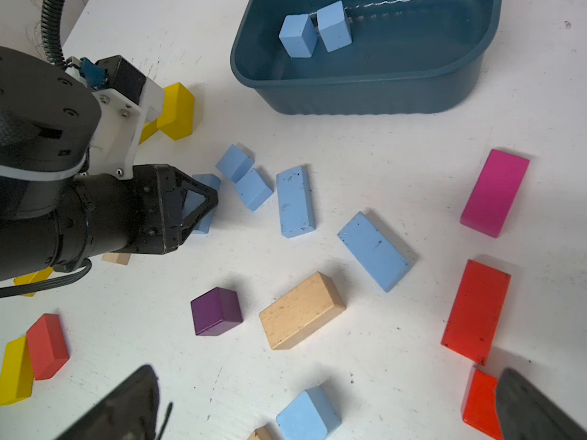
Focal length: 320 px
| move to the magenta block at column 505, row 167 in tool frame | right: 0.135 metres / up: 0.001 metres / forward: 0.172 metres |
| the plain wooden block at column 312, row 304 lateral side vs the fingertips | left |
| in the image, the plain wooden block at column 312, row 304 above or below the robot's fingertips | above |
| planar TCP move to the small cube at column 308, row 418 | left: 0.014 metres / down: 0.135 metres |
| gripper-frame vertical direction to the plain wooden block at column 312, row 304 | down |
